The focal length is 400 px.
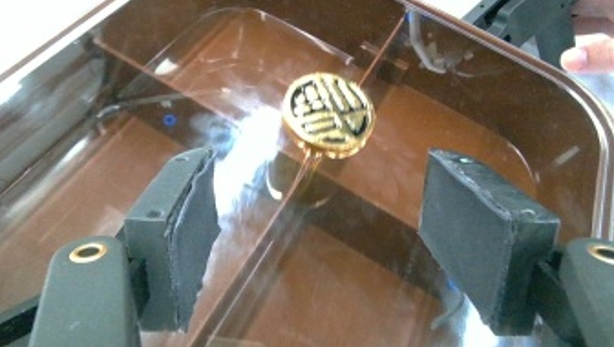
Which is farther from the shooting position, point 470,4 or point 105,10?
point 470,4

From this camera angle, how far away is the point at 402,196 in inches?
9.07

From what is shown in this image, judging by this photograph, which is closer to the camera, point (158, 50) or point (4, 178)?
point (4, 178)

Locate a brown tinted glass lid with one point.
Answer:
(172, 53)

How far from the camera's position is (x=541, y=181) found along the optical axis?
9.52 inches

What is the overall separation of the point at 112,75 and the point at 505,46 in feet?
0.698

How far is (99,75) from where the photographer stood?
0.661 feet

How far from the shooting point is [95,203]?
0.194m

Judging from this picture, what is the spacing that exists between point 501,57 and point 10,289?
0.270m

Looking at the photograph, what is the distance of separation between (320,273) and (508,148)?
150 millimetres

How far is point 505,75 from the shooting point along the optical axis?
228 millimetres

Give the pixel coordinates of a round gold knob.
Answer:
(329, 112)

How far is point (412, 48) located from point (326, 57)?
0.057 metres

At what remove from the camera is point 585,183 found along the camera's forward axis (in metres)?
0.197

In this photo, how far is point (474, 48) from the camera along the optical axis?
0.737 ft

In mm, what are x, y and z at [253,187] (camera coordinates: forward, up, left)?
(213, -7, 29)

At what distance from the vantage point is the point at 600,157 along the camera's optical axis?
0.635 feet

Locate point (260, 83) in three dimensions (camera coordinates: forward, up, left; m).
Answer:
(0.248, 0.057, 0.030)

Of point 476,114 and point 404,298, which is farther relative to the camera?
point 476,114
